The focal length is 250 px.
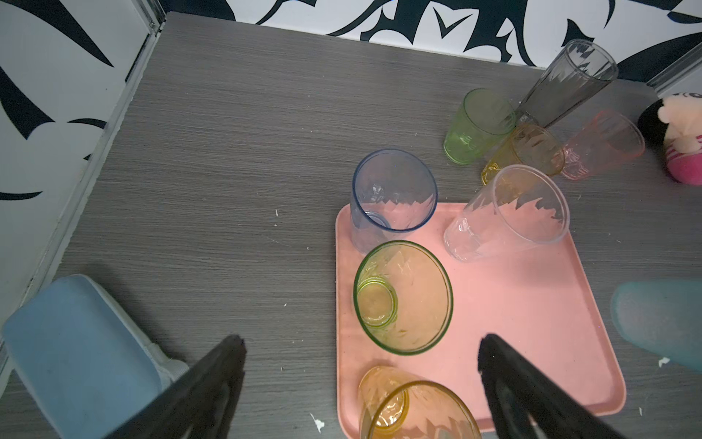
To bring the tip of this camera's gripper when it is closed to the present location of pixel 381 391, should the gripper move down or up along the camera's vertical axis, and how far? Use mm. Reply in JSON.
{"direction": "down", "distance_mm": 82}

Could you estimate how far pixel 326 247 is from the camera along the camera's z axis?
0.35 meters

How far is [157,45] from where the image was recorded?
1.422 ft

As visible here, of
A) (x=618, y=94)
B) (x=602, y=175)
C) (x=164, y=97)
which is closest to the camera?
(x=164, y=97)

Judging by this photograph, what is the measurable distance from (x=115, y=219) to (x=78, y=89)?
0.720 feet

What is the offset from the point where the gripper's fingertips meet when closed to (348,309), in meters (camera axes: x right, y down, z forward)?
(-0.014, 0.070, 0.225)

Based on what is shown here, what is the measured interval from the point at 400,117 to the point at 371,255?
1.050 feet

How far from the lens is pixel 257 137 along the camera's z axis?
39.5 centimetres

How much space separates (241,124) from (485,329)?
46.7 cm

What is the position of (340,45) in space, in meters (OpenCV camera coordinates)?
(-0.041, -0.314, 0.502)

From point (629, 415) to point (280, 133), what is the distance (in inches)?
24.22

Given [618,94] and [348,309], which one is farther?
[618,94]

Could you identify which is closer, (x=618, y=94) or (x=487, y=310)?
(x=487, y=310)

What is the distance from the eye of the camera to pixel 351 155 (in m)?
0.41

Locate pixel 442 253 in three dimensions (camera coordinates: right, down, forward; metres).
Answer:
(0.123, 0.061, 0.367)

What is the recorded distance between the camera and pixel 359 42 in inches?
20.23

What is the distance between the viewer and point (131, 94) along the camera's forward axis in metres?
0.40

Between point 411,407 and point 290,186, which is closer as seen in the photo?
point 411,407

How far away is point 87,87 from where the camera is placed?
38.7 centimetres

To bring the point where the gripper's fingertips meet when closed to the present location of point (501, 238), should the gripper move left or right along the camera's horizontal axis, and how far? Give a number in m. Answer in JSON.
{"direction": "right", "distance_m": 0.150}

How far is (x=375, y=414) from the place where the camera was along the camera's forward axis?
0.17 meters

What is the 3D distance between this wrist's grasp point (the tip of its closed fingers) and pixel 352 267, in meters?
0.25

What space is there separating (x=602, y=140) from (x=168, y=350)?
65.7cm

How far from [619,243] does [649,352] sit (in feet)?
0.51

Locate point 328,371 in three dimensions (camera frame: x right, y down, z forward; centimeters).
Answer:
(-3.7, 18.0, 29.2)

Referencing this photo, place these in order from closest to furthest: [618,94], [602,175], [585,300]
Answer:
[585,300] → [602,175] → [618,94]

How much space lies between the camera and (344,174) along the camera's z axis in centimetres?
39.4
